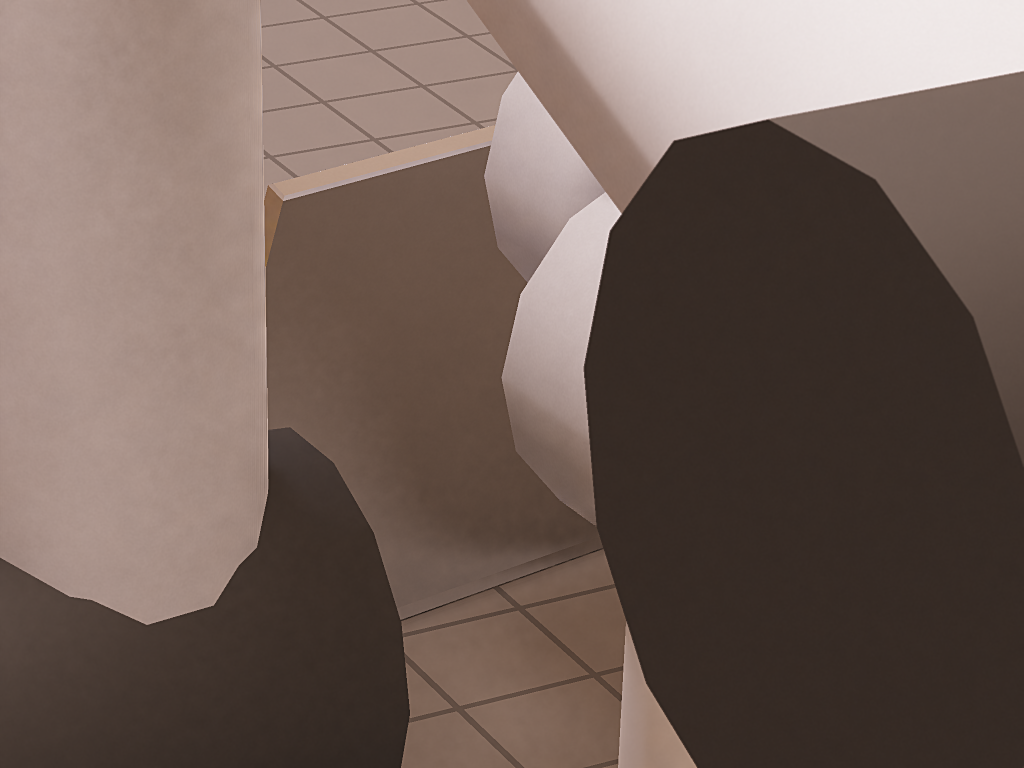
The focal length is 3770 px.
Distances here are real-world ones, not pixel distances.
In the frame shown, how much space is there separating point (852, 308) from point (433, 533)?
0.802 metres

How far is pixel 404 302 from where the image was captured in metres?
1.188

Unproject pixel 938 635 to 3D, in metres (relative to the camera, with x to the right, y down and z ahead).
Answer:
(0.055, 0.033, 0.489)

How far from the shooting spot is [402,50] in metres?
1.836

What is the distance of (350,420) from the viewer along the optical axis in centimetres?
121.2

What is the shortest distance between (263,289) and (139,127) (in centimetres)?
7.4

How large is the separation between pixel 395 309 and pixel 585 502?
187 millimetres

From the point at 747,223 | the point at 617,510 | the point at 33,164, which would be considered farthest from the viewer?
the point at 33,164

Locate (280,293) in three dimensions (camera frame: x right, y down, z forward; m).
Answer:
(-0.070, -0.027, 1.144)

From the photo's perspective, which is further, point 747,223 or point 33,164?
point 33,164

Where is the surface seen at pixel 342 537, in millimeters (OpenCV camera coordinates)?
(-44, 39, 968)

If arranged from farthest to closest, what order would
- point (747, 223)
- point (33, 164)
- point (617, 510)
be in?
point (33, 164), point (617, 510), point (747, 223)

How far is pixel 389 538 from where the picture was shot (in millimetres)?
1273

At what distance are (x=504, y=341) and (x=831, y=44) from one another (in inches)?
27.28

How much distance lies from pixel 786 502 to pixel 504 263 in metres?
0.696

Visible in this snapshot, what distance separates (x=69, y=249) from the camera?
0.897 metres

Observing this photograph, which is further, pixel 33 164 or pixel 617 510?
pixel 33 164

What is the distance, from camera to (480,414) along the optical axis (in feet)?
4.126

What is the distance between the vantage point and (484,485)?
1288 mm

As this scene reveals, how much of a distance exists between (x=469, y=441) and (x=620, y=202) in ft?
2.220

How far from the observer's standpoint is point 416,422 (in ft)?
4.058

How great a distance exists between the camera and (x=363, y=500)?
1.248 metres
